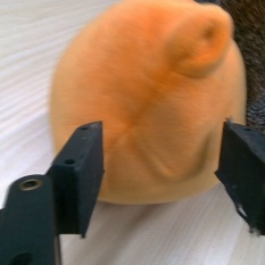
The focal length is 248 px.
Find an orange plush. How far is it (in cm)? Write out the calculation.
Pixel: (150, 111)
Endpoints: (50, 98), (245, 98)
Span in pixels = 245 - 50 = 195 px
Real span ≈ 9.0 cm
Depth = focal length · real span / span in pixels = 248 · 9.0 / 195 = 11.4 cm
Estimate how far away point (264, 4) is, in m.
0.12
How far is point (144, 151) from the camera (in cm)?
11.6
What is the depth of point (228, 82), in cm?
11.3
